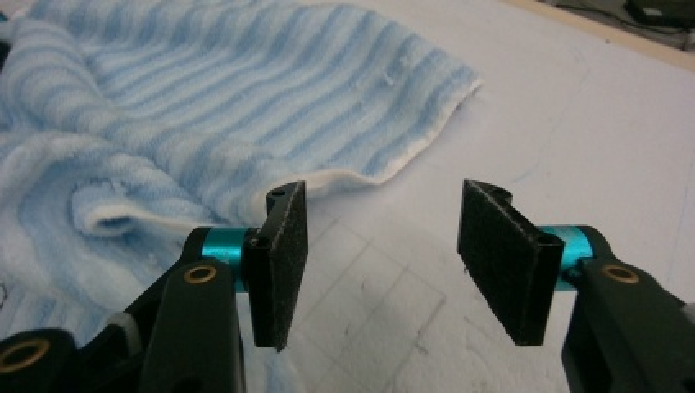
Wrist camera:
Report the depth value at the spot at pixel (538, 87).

23.6 centimetres

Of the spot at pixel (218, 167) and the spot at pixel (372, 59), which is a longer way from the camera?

the spot at pixel (372, 59)

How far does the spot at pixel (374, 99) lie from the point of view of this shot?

22.1 centimetres

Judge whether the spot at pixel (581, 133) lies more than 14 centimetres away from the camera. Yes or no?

yes

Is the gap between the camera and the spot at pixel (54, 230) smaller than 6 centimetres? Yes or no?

no

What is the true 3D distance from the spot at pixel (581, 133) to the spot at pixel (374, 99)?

12.5 centimetres

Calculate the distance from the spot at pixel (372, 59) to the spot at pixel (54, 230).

18.8 centimetres

